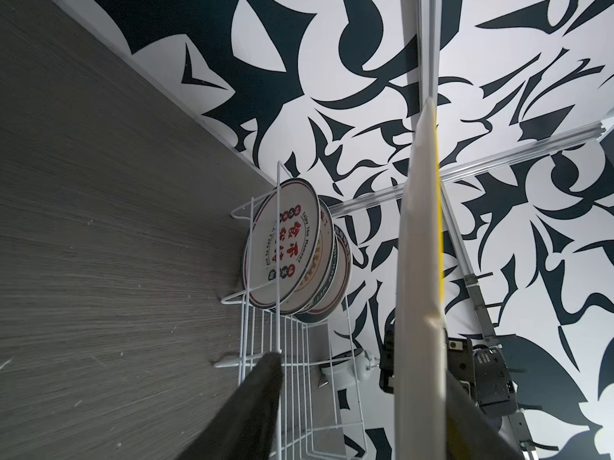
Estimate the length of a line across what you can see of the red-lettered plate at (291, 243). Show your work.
Real span ≈ 19.9 cm
Edges: (263, 307), (300, 179)
Apparent span = √((300 - 263)² + (307 - 179)²) = 133 px
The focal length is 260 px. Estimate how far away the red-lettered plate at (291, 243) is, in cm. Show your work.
Depth = focal length × real span / apparent span = 260 × 19.9 / 133 = 38.9 cm
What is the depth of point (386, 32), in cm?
42.2
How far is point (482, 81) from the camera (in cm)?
54.4
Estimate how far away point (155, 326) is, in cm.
28.9
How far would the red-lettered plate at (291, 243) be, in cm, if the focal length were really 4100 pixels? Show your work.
Depth = focal length × real span / apparent span = 4100 × 19.9 / 133 = 613.5 cm
